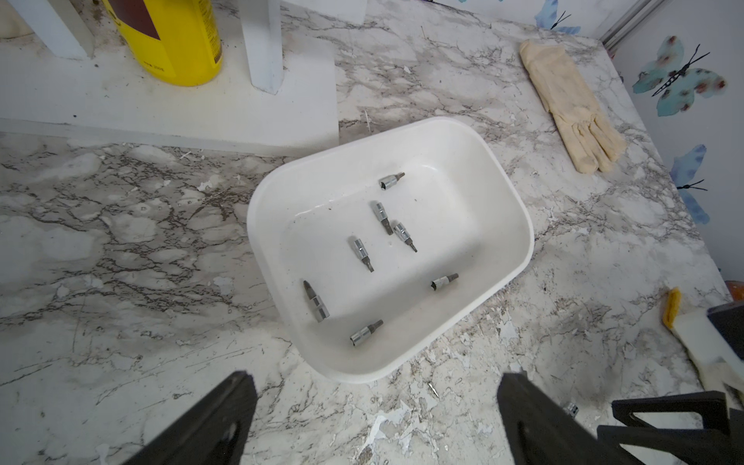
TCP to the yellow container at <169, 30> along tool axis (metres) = 0.181
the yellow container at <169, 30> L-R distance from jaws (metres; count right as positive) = -0.156
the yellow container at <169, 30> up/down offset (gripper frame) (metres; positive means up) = +0.130
